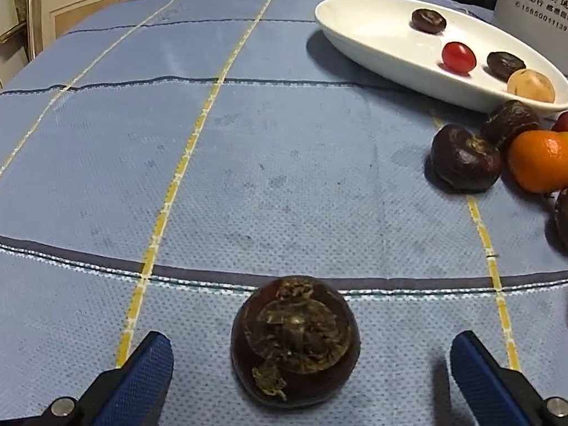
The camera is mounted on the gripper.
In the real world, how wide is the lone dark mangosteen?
about 4.1 cm
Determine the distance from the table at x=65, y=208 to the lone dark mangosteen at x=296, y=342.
about 15.2 cm
